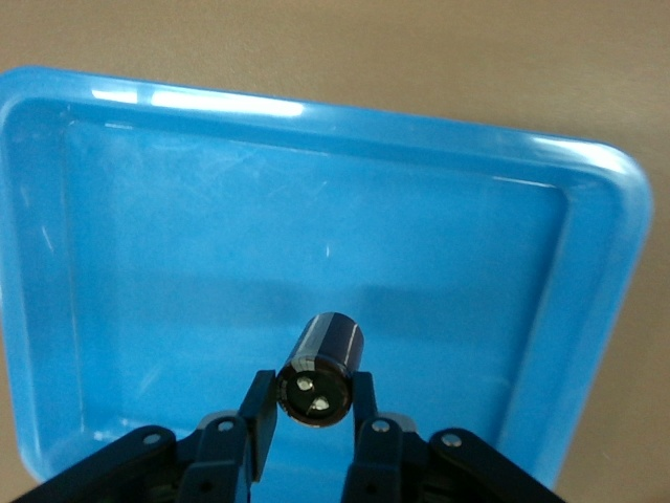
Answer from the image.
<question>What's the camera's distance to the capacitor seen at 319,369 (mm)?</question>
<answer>144 mm.</answer>
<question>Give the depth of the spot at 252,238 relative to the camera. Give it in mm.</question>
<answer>235 mm.</answer>
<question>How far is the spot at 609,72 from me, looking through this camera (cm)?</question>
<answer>20.1 cm.</answer>
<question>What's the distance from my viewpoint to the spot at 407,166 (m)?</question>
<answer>0.218 m.</answer>
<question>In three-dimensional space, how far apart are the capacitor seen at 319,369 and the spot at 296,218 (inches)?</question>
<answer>4.2 in.</answer>
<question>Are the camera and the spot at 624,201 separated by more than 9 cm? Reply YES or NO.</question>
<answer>YES.</answer>
